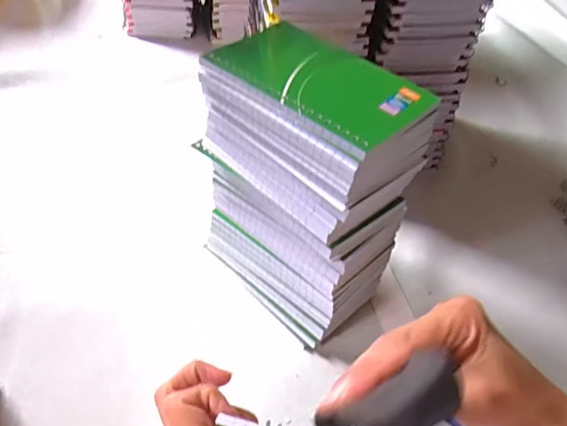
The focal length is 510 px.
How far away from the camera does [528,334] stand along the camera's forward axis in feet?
1.403

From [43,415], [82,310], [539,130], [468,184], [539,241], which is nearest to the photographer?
[43,415]

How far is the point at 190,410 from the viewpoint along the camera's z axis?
272mm

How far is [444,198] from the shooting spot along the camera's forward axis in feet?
1.700

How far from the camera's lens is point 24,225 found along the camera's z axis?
465 millimetres

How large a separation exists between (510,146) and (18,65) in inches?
23.56

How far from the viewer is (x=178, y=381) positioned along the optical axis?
0.301m

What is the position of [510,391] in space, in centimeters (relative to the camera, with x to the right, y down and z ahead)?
(10.3, 8.1, 23.3)

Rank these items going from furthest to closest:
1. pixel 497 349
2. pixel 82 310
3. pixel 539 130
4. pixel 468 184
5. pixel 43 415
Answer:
pixel 539 130 > pixel 468 184 > pixel 82 310 > pixel 43 415 > pixel 497 349

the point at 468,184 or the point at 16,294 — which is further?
the point at 468,184

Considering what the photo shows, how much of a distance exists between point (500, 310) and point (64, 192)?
1.363 feet

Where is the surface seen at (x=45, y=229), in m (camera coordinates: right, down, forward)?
(-0.217, 0.015, 0.467)

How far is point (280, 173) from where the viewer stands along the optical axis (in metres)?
0.324

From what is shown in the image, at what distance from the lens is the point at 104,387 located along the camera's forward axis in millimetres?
361

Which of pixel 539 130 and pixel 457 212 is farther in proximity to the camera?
pixel 539 130

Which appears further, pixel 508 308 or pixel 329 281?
pixel 508 308

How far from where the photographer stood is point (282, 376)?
37.7 cm

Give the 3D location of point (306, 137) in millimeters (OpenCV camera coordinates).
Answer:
(13, -42, 284)

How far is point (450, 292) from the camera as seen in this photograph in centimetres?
43.8

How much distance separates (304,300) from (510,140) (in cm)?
37.0

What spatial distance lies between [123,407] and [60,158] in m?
0.277

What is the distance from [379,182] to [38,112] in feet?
1.433

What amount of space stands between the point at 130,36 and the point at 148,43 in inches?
1.33
